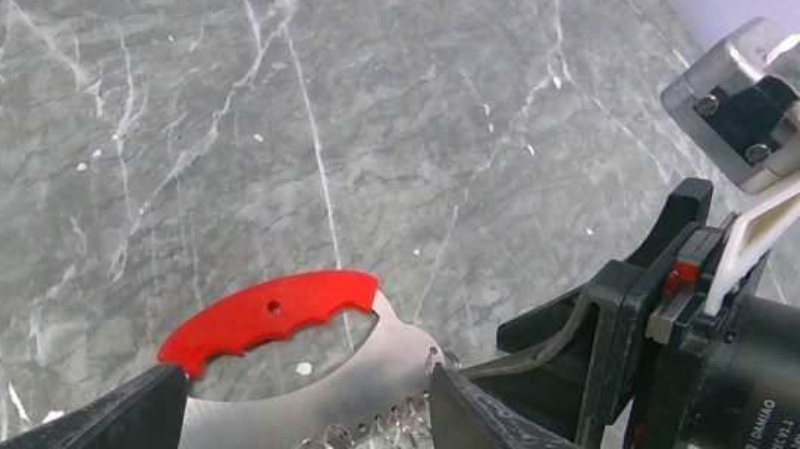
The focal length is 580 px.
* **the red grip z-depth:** 277 mm.
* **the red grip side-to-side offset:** 32 mm to the left.
